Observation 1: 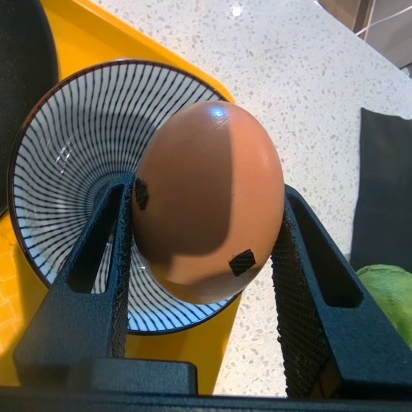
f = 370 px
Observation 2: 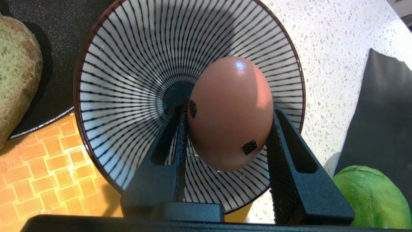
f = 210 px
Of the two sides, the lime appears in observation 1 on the right.
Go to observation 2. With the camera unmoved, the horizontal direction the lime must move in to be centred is left.
